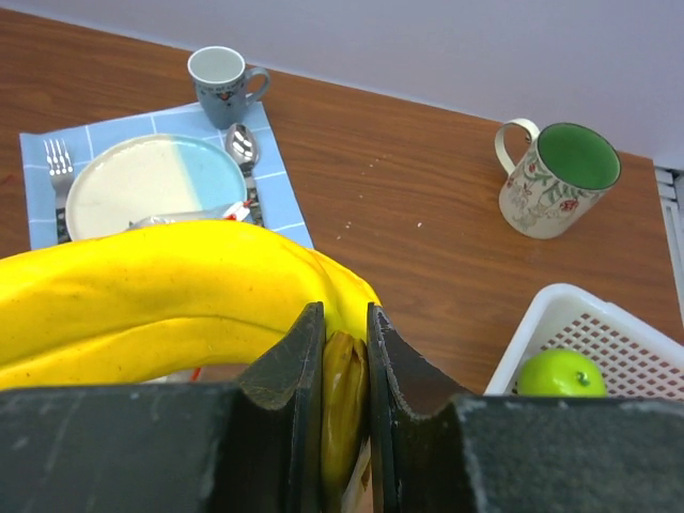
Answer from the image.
Prompt: What distance separates the surface at (141, 143) from the camera in cm?
Response: 54.3 centimeters

Prompt: What's the distance between the surface at (141, 143) and the surface at (233, 325) in cm?
Response: 46.9 centimeters

Prompt: Estimate depth: the surface at (220, 228). Give it in cm.
Response: 16.8 centimeters

Prompt: How far from the surface at (425, 103) is the surface at (220, 228) in cm?
Response: 56.2 centimeters

Prompt: When you look at this photo, can you tell me which of the two, the surface at (233, 325) or the surface at (218, 52), is positioned farther away from the camera that took it?
Response: the surface at (218, 52)

Prompt: Which has the larger distance to the camera, the surface at (596, 192) or the surface at (378, 126)?
Response: the surface at (378, 126)

Prompt: Length of the straight line joining the surface at (378, 126) and the surface at (218, 52) in cm?
Response: 23.6 centimeters

Prompt: Estimate the distance between the camera and the surface at (425, 103). Give it in cm.
Response: 65.0 centimeters

